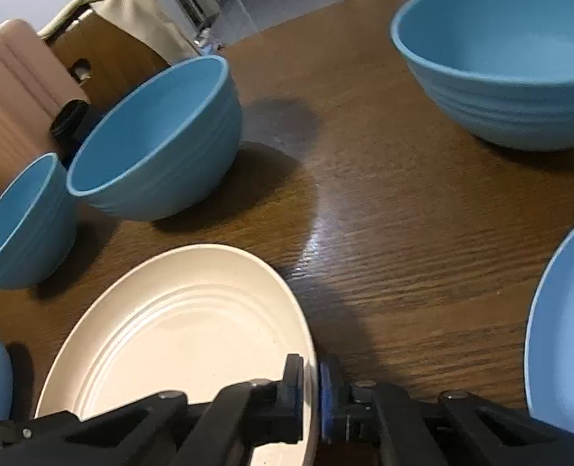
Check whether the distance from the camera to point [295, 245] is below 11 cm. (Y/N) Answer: N
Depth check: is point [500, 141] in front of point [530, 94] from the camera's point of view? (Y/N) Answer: N
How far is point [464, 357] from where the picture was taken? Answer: ~16.4 cm
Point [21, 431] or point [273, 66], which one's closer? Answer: point [21, 431]
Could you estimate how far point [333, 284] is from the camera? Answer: ~22.1 cm
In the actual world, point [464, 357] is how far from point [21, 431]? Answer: ~22.2 cm
